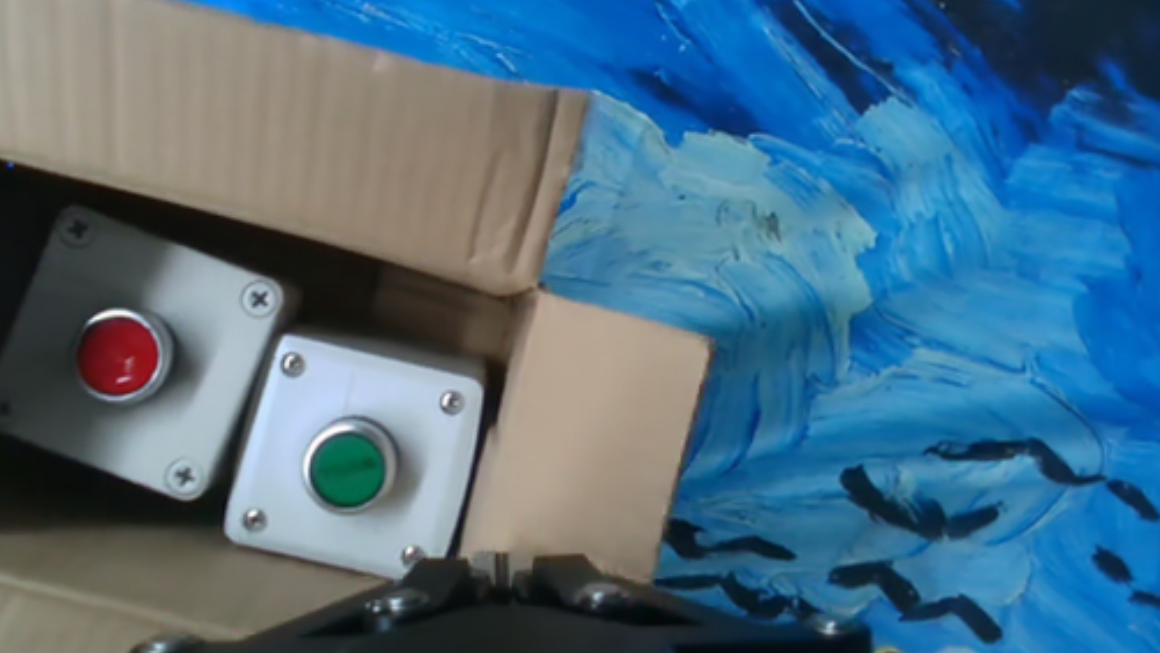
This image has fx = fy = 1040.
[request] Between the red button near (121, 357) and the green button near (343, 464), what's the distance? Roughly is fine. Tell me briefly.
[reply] Estimated: 7 cm.
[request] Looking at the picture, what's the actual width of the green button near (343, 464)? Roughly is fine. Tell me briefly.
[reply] 3 cm or so.
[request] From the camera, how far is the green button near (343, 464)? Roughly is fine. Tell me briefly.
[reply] Looks like 33 cm.
